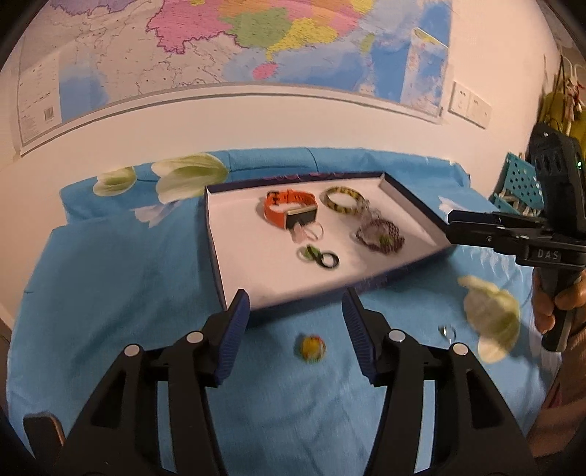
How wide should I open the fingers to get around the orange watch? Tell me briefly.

Just about 61 mm.

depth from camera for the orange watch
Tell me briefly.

Depth: 256 mm.

